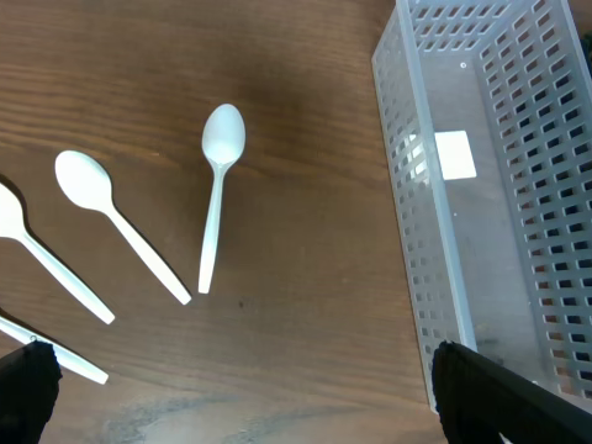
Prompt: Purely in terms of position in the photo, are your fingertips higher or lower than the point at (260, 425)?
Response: higher

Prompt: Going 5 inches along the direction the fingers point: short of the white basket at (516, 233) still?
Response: yes

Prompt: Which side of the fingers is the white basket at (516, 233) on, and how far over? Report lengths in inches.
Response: right by 9.3 inches

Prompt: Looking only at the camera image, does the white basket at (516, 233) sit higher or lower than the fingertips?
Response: higher

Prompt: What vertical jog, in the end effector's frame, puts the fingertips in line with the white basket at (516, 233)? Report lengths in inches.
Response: down by 3.4 inches

